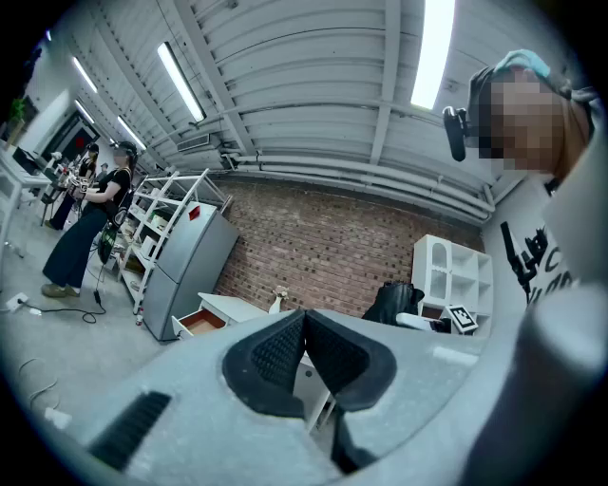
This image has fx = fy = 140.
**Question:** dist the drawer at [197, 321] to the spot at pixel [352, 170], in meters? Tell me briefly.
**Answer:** That's roughly 2.32 m.

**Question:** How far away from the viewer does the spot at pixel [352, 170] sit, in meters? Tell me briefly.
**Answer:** The depth is 1.70 m.

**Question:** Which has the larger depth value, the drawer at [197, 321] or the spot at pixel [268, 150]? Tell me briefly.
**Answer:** The spot at pixel [268, 150] is the farther one.

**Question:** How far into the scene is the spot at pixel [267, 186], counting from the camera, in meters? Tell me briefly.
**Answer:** 2.19 m or so.

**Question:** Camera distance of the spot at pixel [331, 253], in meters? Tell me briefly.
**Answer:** Depth: 1.58 m.

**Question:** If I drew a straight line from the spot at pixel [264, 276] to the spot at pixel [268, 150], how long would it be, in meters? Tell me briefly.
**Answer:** Looks like 2.04 m.

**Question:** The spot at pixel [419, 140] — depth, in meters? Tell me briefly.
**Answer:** About 1.21 m.

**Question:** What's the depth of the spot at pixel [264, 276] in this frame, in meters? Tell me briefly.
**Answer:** I'd estimate 1.58 m.

